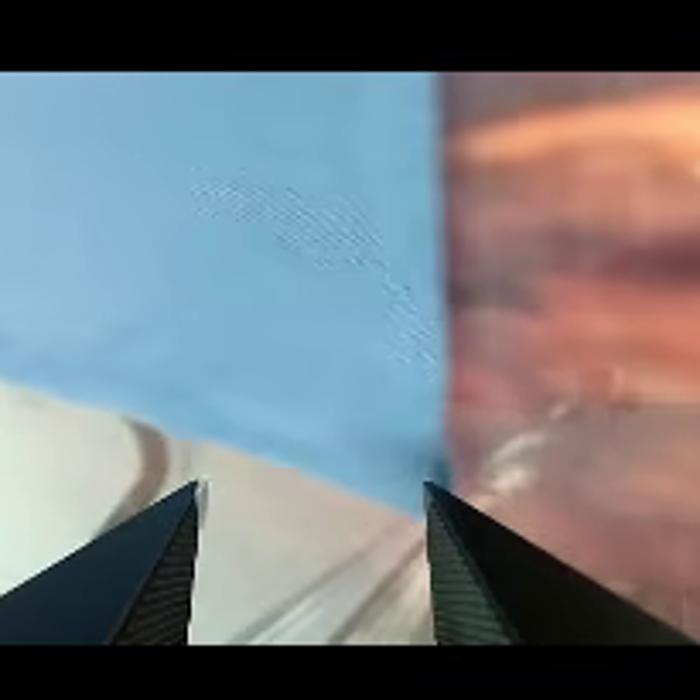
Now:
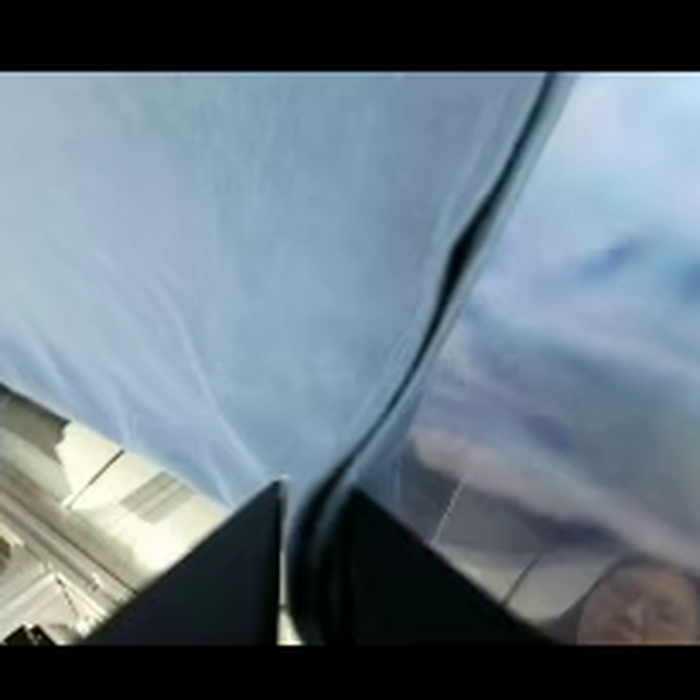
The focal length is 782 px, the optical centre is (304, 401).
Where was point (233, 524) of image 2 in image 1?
on the gripper
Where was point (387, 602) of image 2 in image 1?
on the gripper
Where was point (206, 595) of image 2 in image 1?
on the gripper
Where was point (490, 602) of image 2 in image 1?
on the gripper
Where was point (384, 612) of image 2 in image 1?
on the gripper
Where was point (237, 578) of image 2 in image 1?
on the gripper
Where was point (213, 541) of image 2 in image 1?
on the gripper
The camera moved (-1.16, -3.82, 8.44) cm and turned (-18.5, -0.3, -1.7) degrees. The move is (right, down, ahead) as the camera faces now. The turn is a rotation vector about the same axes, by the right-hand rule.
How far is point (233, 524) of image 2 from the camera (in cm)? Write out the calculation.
Same point in image 1: it moves with the camera, so can't triangulate
Estimated depth ≈ 16.7 cm
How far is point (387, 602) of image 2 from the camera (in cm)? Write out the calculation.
Same point in image 1: it moves with the camera, so can't triangulate
Estimated depth ≈ 13.8 cm
